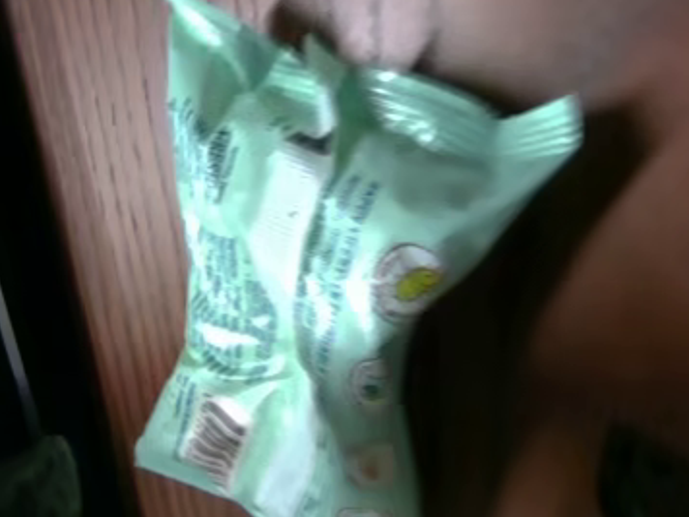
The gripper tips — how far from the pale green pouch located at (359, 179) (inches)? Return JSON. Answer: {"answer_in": 2}
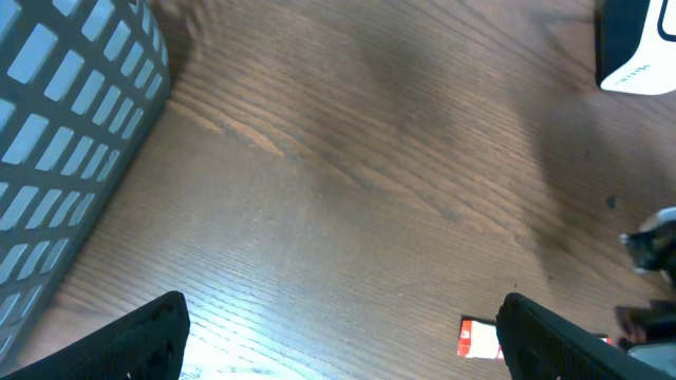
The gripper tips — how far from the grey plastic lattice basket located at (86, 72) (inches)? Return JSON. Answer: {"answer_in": 8}
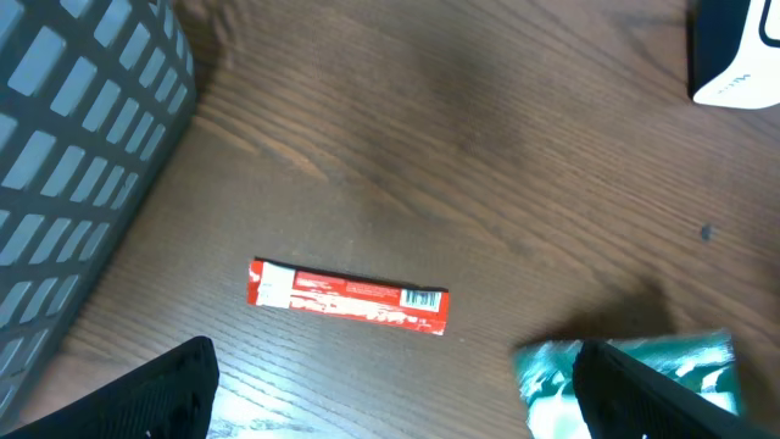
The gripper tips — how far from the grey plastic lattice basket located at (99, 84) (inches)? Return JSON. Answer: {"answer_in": 8}
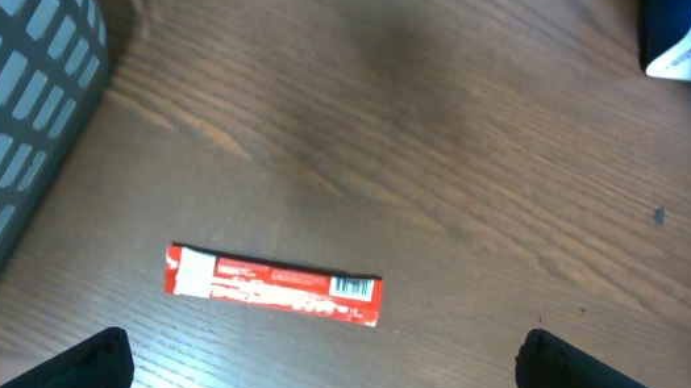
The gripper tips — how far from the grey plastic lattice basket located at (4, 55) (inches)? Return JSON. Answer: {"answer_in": 8}
